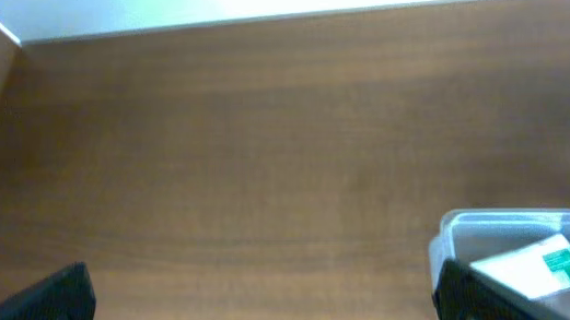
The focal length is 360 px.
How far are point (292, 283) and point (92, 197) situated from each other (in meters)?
0.319

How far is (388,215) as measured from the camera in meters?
0.462

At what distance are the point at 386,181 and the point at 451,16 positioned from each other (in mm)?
303

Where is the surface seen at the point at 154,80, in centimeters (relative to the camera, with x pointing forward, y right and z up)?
(58.4, -21.9, 13.4)

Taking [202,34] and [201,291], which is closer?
[201,291]

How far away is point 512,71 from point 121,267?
615 mm

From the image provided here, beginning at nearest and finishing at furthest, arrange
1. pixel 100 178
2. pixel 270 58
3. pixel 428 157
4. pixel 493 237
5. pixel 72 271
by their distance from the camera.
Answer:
pixel 72 271
pixel 493 237
pixel 428 157
pixel 100 178
pixel 270 58

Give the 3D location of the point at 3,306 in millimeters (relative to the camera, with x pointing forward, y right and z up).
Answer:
(67, -56, -29)

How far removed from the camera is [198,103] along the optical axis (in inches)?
21.93

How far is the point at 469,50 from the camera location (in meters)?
0.544

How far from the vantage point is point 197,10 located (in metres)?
0.600

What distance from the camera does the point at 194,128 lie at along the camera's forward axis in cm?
54.1

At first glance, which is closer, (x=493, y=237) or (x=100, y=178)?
(x=493, y=237)

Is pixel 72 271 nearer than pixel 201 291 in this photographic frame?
Yes

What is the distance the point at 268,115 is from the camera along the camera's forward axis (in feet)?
1.759

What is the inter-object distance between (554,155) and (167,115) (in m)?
0.544

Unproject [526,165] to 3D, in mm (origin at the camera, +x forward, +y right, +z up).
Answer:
(469, 312, -7)

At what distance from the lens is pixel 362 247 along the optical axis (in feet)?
1.476

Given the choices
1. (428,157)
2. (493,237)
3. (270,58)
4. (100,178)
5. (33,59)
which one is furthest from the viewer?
(33,59)

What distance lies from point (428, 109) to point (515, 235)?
0.194 metres

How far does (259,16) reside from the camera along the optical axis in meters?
0.612

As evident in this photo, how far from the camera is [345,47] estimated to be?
1.868 ft

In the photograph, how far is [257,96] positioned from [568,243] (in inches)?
16.80
